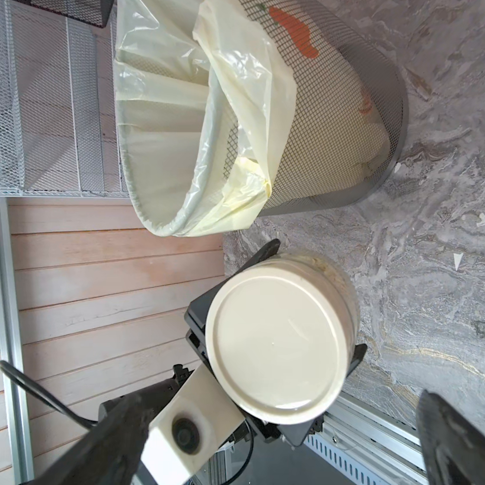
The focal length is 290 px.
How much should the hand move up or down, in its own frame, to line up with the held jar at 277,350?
down 0.9 inches
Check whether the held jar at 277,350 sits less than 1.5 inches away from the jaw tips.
no
